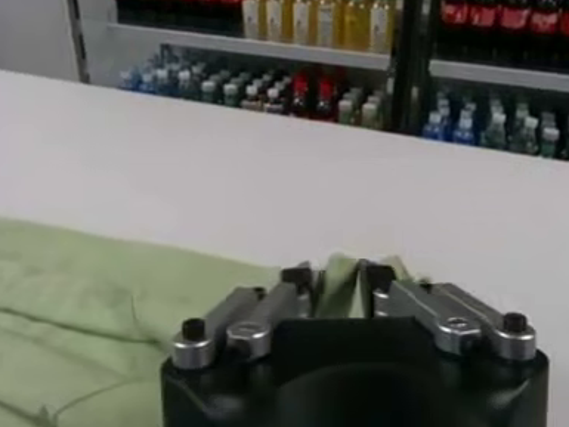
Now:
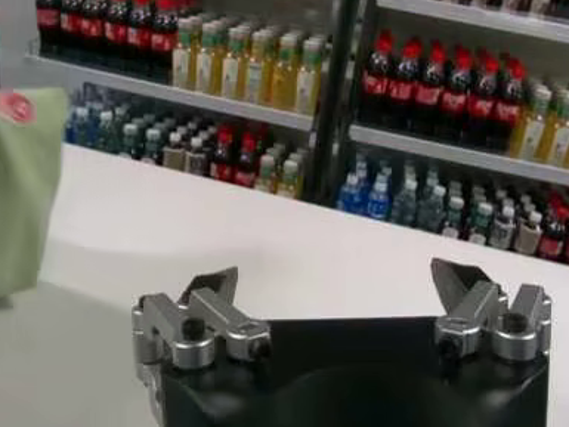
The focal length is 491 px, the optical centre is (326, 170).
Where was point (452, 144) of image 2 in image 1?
[545, 70]
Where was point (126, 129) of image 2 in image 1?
[204, 86]
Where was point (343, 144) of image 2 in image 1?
[423, 81]
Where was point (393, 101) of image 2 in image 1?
[476, 29]
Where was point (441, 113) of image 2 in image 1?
[530, 36]
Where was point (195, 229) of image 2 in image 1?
[285, 170]
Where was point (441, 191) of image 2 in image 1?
[532, 122]
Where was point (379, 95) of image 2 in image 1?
[459, 24]
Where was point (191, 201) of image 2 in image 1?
[277, 143]
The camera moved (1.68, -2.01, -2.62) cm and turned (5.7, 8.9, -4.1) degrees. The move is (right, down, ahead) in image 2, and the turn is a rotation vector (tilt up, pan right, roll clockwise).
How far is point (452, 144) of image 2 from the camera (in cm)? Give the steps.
Match in image 1: (545, 70)
Lens distortion: small
With the camera's turn undone = (545, 70) rotated by (-5.7, -8.9, 4.1) degrees = (461, 136)
Parallax in x = 461 - 452 = 9 px, too small to triangulate
Depth by eye: about 133.5 cm
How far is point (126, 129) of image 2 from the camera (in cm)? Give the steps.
Match in image 1: (204, 86)
Lens distortion: small
With the camera's turn undone = (204, 86) rotated by (-5.7, -8.9, 4.1) degrees = (126, 121)
Parallax in y = 121 - 129 = -8 px, too small to triangulate
Depth by eye: about 147.6 cm
